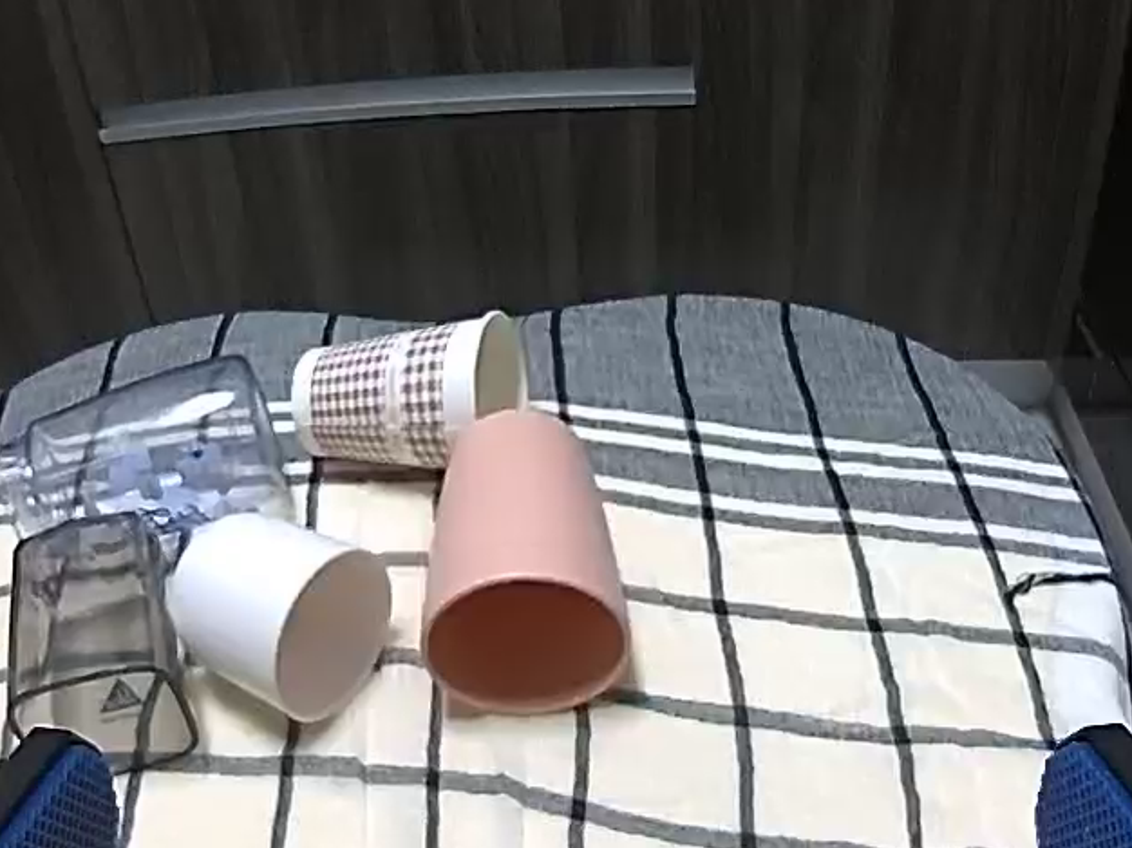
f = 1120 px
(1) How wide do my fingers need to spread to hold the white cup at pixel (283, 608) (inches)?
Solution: 3.4 inches.
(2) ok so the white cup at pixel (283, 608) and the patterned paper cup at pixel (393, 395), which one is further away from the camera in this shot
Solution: The patterned paper cup.
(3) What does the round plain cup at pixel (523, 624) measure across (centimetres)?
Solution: 6.6 centimetres.
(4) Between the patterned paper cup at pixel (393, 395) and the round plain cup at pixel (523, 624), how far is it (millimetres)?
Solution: 121 millimetres.
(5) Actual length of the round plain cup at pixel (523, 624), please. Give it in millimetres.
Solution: 121 millimetres.
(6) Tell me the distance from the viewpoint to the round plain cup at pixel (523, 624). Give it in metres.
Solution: 0.421 metres.
